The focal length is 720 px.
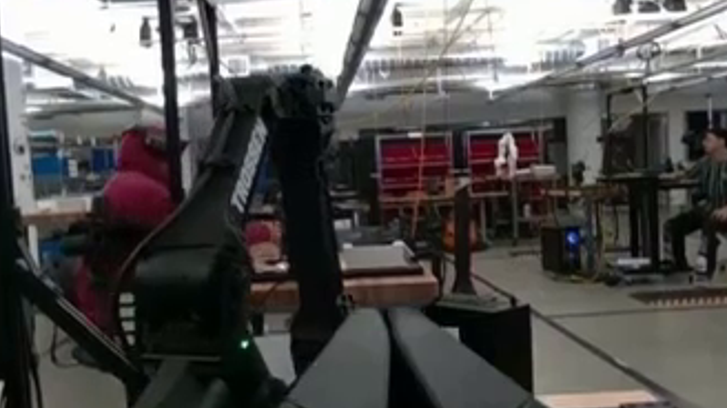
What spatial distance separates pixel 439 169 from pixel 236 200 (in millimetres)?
5012

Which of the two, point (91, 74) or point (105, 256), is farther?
point (91, 74)

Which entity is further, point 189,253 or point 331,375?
point 189,253

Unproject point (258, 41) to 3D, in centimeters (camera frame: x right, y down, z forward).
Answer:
(-77.8, -118.6, 525.1)

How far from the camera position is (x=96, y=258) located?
2323mm

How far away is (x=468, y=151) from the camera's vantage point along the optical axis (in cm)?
561.4

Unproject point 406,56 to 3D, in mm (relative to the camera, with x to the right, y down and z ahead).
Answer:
(312, -1101, 5470)

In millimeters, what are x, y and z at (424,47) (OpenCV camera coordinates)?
(444, -1166, 5474)

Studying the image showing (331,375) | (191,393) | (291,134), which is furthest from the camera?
(291,134)

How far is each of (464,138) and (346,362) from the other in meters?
5.553

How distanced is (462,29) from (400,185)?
126.1 cm

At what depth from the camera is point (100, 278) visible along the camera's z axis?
7.626 ft

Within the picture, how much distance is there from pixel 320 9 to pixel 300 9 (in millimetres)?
146

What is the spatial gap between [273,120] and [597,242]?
5325mm

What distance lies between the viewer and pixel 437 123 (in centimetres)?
563.3

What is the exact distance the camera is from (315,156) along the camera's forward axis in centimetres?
68.4

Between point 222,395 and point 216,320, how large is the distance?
5.1 centimetres

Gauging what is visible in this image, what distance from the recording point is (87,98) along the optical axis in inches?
205.82

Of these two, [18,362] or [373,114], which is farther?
[373,114]

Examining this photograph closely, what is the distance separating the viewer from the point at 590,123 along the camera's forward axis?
5841mm

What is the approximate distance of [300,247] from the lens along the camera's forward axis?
2.338 ft

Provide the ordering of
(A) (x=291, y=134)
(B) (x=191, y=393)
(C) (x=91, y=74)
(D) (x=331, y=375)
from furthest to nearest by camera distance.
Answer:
(C) (x=91, y=74) > (A) (x=291, y=134) > (B) (x=191, y=393) > (D) (x=331, y=375)

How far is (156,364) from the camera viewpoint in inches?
19.39
